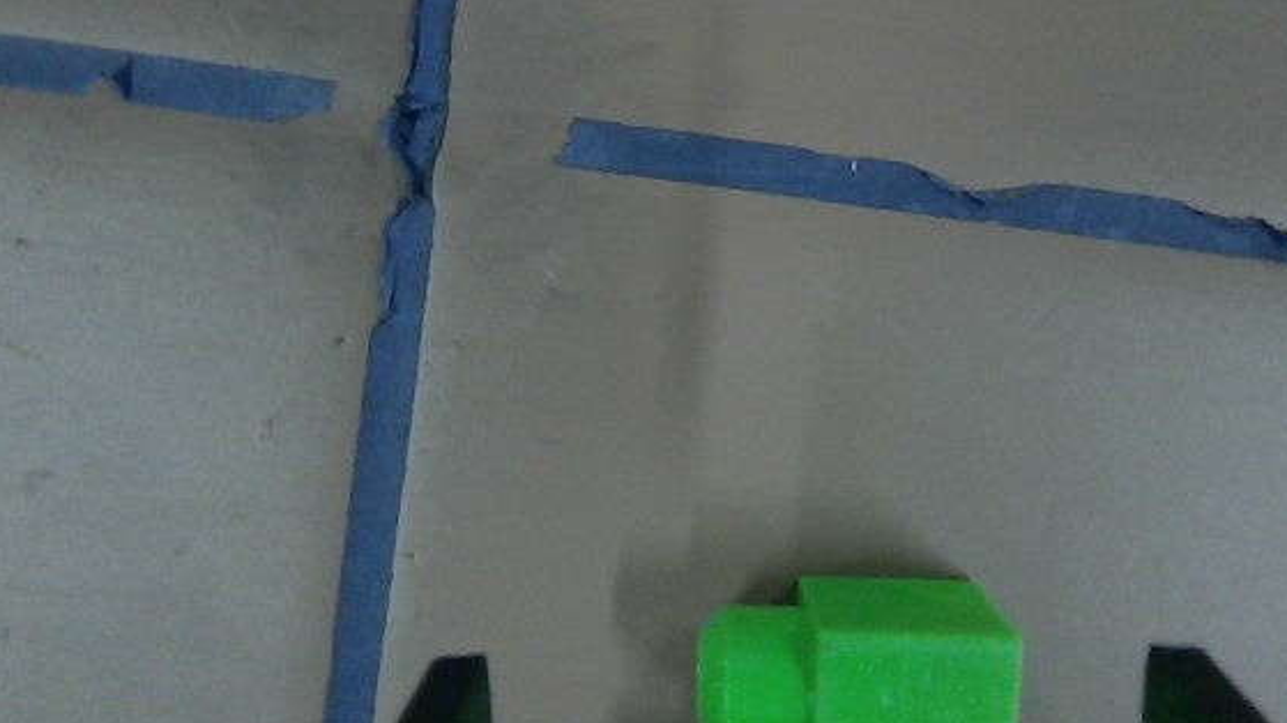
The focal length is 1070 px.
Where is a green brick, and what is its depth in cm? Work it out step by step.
Location: (857, 705)
Opposite edges: (698, 710), (1016, 710)
Apparent size = 1016 - 698 = 318 px
True size: about 5.8 cm
Distance = focal length * true size / apparent size = 1070 * 5.8 / 318 = 19.5 cm
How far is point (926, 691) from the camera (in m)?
0.190
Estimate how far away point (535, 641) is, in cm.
22.2
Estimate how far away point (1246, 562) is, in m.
0.228
